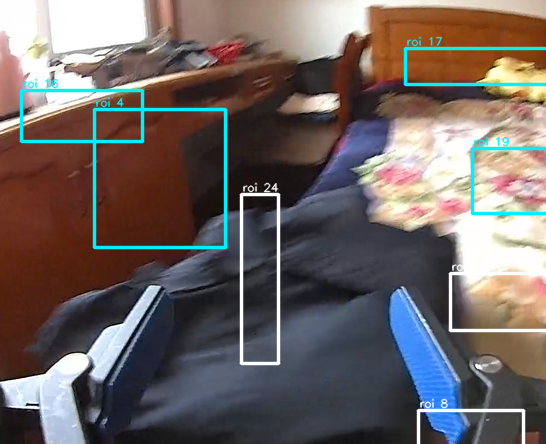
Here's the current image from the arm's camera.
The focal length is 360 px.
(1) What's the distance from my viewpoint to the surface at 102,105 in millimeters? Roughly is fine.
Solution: Approximately 711 mm
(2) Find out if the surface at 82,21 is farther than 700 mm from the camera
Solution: Yes
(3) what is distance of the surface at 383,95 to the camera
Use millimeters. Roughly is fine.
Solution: Approximately 1512 mm
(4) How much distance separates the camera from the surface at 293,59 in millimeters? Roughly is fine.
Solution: Approximately 1862 mm
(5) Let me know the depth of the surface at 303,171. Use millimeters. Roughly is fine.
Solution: Approximately 1148 mm
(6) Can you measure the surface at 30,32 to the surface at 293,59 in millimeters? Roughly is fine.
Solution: Approximately 1388 mm
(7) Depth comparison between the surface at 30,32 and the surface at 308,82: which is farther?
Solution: The surface at 308,82
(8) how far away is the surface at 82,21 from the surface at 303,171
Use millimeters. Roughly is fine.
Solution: Approximately 1059 mm
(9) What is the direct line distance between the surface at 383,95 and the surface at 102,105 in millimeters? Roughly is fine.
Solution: Approximately 1239 mm
